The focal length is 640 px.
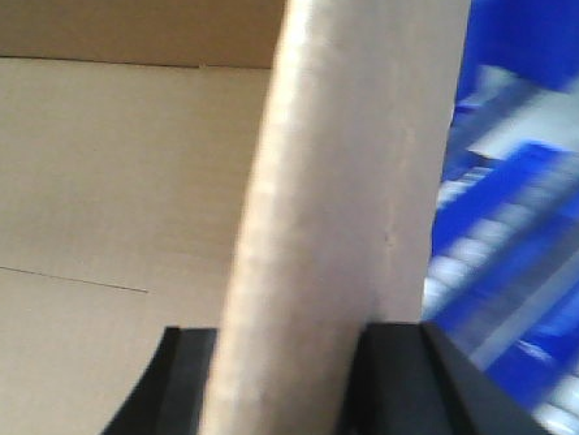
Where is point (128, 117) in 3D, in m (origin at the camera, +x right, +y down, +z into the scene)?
(-0.091, -0.056, 0.366)

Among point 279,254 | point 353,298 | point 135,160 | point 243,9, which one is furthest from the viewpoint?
point 135,160

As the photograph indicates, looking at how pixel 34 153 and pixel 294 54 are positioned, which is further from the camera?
pixel 34 153

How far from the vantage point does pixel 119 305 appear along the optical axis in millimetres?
344

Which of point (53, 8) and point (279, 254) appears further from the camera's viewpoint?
point (53, 8)

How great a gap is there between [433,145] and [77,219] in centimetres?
24.3

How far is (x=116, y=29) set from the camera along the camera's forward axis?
33.2 centimetres

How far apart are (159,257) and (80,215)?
0.057 meters

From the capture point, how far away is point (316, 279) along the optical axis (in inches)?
3.29

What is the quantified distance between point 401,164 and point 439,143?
2.40 inches

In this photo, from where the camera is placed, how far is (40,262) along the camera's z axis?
1.196ft

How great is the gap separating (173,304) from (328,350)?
255 millimetres

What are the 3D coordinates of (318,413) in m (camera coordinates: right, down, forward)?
(0.004, 0.025, 0.085)

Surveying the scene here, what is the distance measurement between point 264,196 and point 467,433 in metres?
0.037

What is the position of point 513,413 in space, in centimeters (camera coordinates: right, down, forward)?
(2.8, 2.4, 8.2)

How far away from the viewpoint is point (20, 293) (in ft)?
1.195

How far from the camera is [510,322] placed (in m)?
0.586

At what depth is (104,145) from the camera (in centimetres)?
36.9

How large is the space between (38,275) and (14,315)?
2.5cm

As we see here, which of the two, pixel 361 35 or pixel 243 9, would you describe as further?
pixel 243 9

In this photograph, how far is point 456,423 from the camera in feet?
0.269

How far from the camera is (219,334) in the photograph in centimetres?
8.7

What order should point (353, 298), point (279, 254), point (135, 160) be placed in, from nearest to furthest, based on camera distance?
point (279, 254)
point (353, 298)
point (135, 160)
